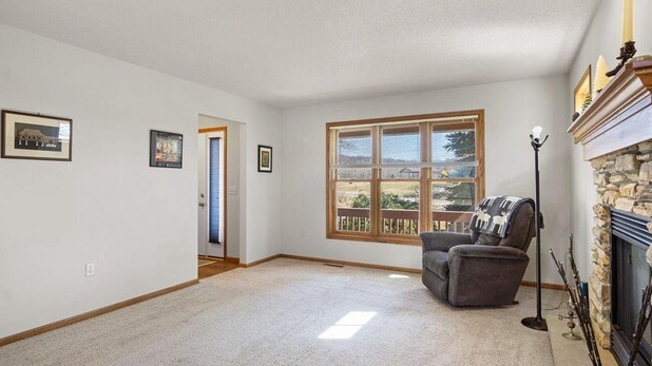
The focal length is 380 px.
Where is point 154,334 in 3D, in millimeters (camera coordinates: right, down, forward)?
(-1300, 1151, 2862)

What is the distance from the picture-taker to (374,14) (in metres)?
2.56

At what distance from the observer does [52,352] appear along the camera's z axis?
2577 mm

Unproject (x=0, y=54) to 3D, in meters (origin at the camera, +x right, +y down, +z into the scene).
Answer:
(-2.33, -0.92, 2.69)

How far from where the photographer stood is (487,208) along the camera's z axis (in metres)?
3.85

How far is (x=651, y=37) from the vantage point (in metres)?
1.59

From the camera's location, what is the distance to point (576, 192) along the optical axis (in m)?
3.58

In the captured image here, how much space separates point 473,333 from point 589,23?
2.44m

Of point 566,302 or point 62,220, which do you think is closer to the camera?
point 62,220

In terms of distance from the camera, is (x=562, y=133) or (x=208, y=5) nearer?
(x=208, y=5)

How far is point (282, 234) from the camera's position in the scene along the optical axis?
230 inches

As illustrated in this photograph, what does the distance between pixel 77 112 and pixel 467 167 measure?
4102 mm

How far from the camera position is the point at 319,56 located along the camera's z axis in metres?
3.41

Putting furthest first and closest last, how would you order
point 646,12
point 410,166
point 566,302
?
point 410,166 > point 566,302 > point 646,12

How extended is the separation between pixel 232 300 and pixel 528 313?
2.71 metres

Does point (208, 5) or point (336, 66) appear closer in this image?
point (208, 5)

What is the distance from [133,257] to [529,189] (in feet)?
13.9

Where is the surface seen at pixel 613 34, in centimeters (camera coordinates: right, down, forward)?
(169, -87, 220)

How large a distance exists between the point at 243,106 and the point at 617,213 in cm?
420

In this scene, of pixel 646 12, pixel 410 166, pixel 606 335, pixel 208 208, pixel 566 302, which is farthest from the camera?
pixel 208 208

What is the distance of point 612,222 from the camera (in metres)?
2.20

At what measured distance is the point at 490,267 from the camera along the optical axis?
3330 mm

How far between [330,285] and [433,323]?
4.64ft
